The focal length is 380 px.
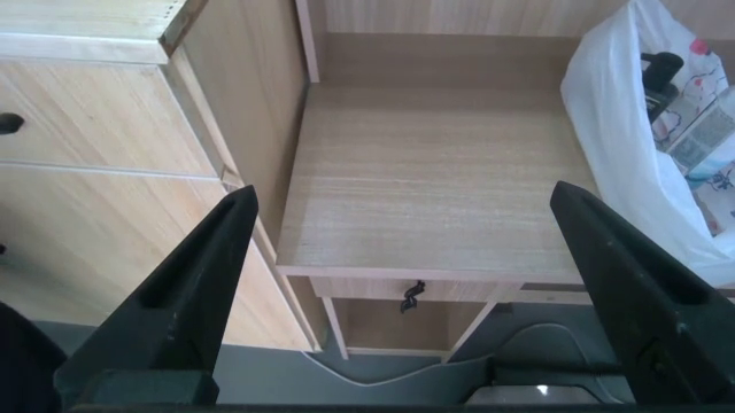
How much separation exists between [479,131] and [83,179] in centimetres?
48.8

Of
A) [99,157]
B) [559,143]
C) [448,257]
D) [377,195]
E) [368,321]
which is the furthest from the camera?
[368,321]

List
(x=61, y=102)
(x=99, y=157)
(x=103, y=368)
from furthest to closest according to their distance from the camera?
(x=99, y=157) > (x=61, y=102) > (x=103, y=368)

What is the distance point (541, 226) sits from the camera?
0.459m

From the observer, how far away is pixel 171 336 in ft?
0.248

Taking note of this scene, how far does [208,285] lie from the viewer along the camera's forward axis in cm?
9.3

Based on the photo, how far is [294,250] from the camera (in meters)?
0.443

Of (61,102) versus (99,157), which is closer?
(61,102)

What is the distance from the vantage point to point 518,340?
1.060 metres

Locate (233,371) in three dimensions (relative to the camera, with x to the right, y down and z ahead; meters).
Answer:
(-0.348, 0.421, 1.014)

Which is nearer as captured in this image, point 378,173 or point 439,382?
point 378,173

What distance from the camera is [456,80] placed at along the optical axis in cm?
60.3

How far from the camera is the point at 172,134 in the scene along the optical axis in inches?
12.50

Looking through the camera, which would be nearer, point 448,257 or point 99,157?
point 99,157

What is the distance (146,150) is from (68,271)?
1.543 feet

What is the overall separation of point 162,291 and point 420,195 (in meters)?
0.413

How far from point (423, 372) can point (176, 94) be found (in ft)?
3.088

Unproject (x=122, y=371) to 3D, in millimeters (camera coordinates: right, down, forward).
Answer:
(-42, 27, 65)

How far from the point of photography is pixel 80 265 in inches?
24.32

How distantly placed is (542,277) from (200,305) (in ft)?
1.376

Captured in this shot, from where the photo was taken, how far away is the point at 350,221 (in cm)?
46.0

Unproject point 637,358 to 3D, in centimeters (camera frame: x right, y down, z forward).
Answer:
(6.4, 3.4, 8.8)

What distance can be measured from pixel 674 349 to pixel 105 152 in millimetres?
414
